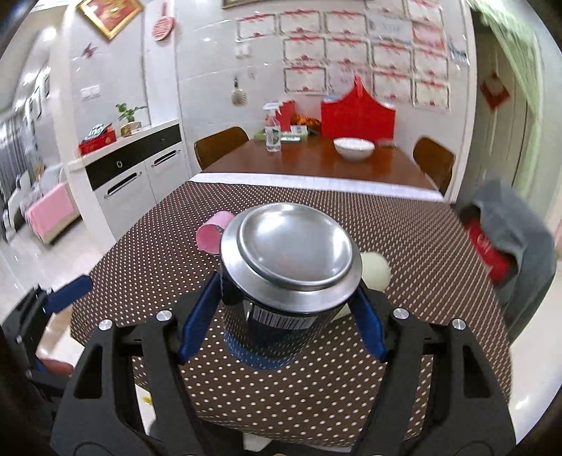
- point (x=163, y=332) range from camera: 6.3 cm
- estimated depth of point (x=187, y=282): 32.8 cm
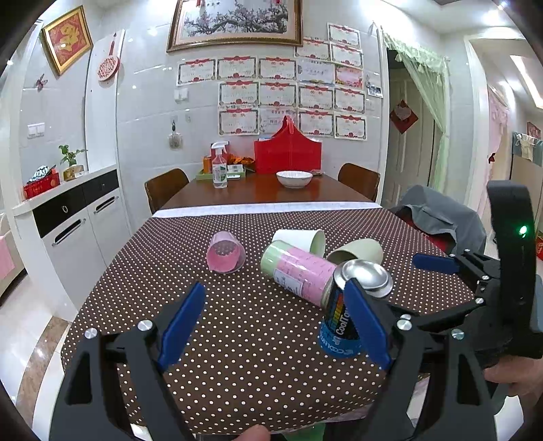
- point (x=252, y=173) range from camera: 126.8 cm
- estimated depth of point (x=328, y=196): 82.8 cm
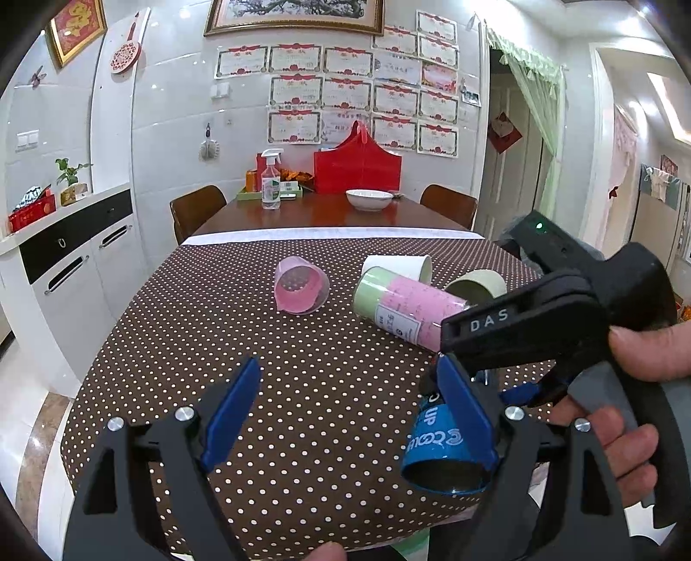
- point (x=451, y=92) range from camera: 119.8 cm
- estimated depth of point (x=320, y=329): 31.8 cm
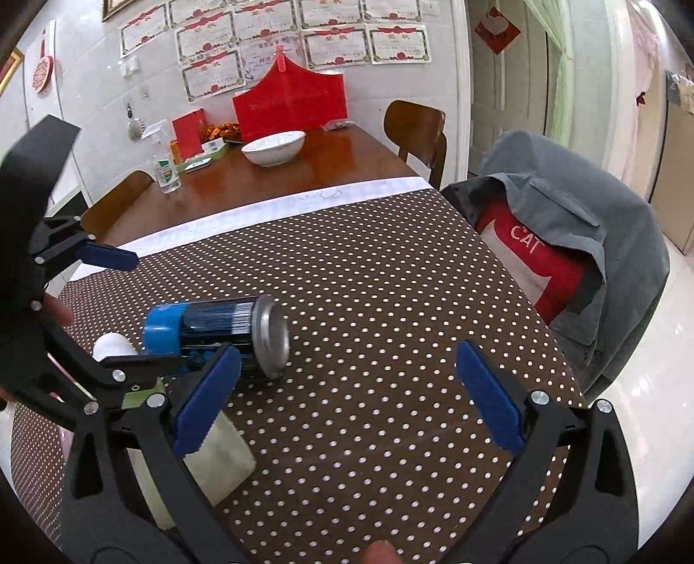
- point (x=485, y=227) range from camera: 53.1 cm
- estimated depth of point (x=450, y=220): 33.6 cm
